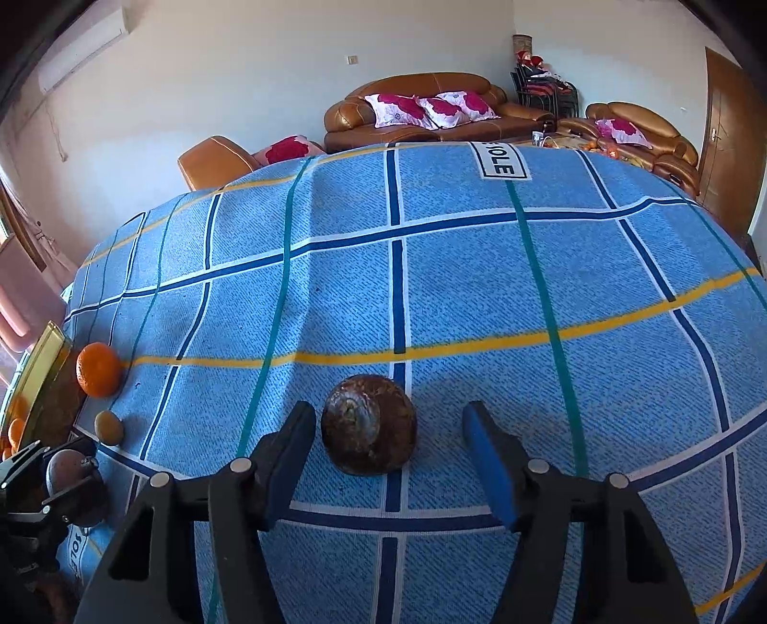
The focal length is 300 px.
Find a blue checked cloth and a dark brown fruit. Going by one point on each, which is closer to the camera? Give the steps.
Blue checked cloth: at (563, 289), depth ~ 13.6 cm
Dark brown fruit: at (368, 416), depth ~ 10.5 cm
Comparison: 10.5 < 13.6
Closer: dark brown fruit
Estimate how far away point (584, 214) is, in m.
0.150
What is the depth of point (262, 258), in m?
0.195
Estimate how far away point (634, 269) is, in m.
0.123
